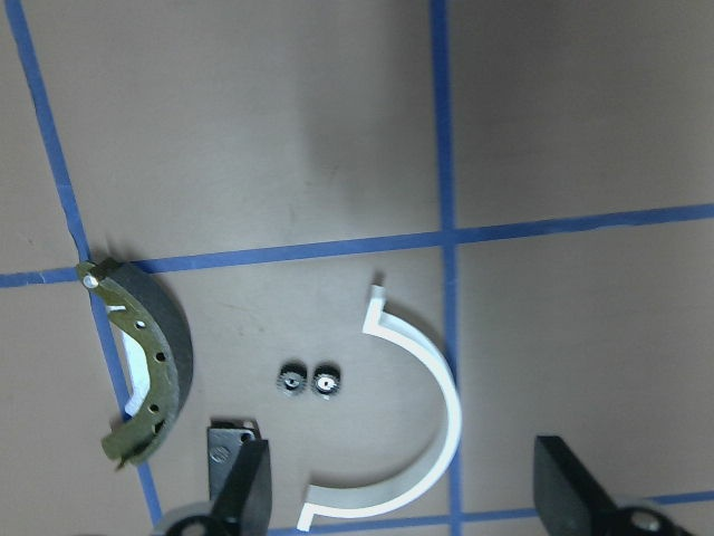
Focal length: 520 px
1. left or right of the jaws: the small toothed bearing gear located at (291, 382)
Left.
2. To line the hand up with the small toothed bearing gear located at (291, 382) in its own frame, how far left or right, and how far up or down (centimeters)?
6.3 cm left; 4.7 cm down.
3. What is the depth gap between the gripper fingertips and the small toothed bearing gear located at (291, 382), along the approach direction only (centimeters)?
20.7 cm.
